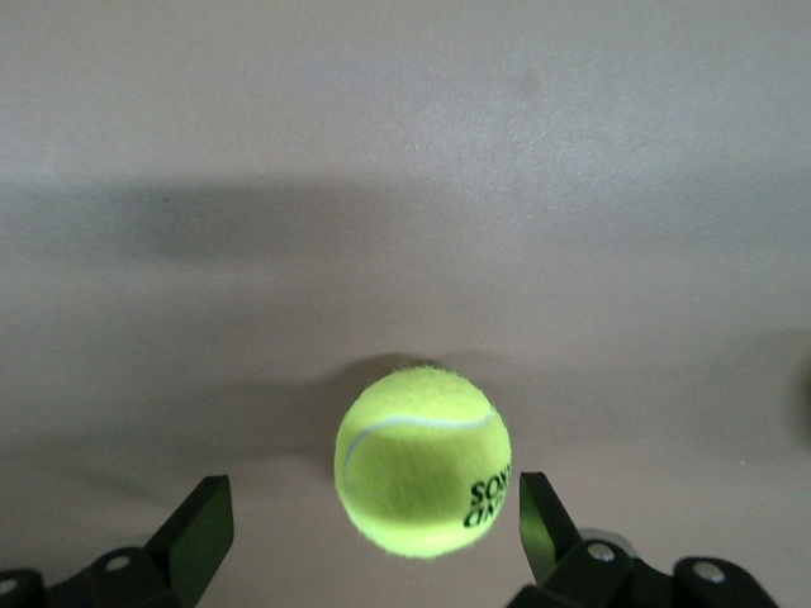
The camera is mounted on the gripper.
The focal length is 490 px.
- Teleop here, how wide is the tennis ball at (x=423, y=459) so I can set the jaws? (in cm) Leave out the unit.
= 6.1
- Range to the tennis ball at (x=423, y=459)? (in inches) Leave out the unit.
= 5.9
